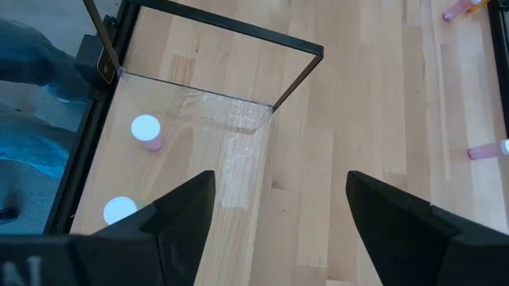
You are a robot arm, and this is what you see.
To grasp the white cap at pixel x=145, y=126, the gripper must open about 1.0 inches.
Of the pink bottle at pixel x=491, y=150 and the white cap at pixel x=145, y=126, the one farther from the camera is the pink bottle.
